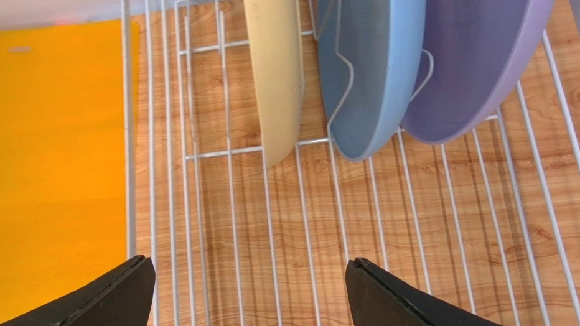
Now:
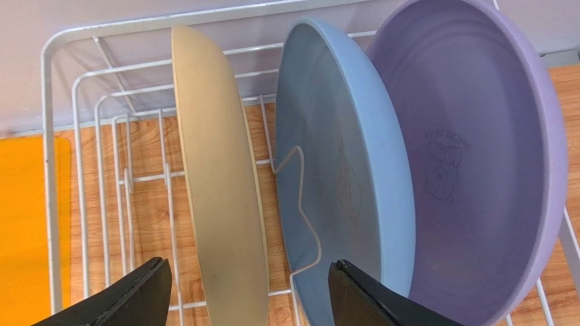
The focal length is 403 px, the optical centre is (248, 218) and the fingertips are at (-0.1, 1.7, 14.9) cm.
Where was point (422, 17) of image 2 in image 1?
out of view
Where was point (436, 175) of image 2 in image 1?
[463, 2]
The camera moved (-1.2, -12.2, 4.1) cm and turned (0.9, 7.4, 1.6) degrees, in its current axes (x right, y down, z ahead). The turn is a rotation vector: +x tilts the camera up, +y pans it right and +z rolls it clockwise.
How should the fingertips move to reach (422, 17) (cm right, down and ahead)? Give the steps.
Match in image 1: out of view, so can't triangulate
Estimated depth: about 22.8 cm
Right of the camera: about 10.0 cm
Down from the camera: about -11.5 cm
From the fingertips = (right, down, depth) - fingertips = (10.0, -11.5, 22.8) - (-0.1, 1.7, 14.9) = (10.1, -13.2, 7.9) cm
Would closing now pinch that exact spot? no
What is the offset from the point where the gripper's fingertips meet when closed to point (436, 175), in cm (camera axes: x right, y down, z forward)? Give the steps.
Match in image 1: (463, 2)
Lens distortion: small
Corrected for the turn = (463, 2) rotated by (-0.9, -7.4, -1.6) degrees = (393, 17)
Parallax in y = 17 - 175 = -158 px
Pixels from centre = 17 - 218 = -201 px
Depth = (focal length * move down - pixels from centre * move ahead) / parallax = (403 * (-12.2) - (-201) * 4.1) / (-158) = (-4916.6 - (-824.1)) / (-158) = -4092.5 / (-158) = 25.9 cm
Right of the camera = (x - centre x) * depth / focal length = (436 - 248) * 25.9 / 403 = 12.1 cm
Down from the camera = (y - centre y) * depth / focal length = (175 - 218) * 25.9 / 403 = -2.8 cm
From the fingertips = (right, down, depth) - fingertips = (12.1, -2.8, 25.9) - (-0.1, 1.7, 14.9) = (12.2, -4.5, 11.0) cm
Would closing now pinch that exact spot? no
